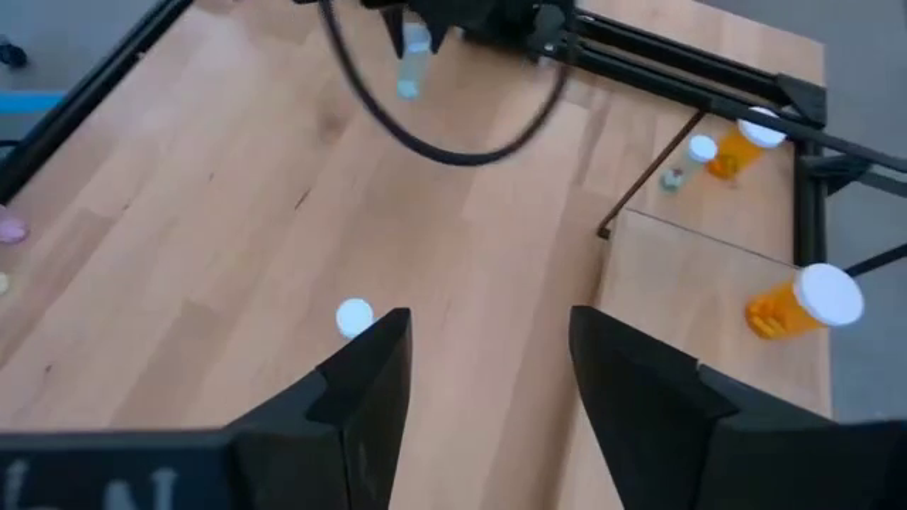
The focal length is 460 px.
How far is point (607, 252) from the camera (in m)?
0.40
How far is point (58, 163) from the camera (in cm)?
42.3
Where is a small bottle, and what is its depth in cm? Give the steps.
Position in the image: (700, 153)
Edge pixels: (663, 187), (711, 139)
Size in pixels = √((711 - 663)² + (187 - 139)²) = 68 px
True size ≈ 6.8 cm
Depth = focal length · true size / size in pixels = 460 · 6.8 / 68 = 46.0 cm
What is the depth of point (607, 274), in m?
0.39
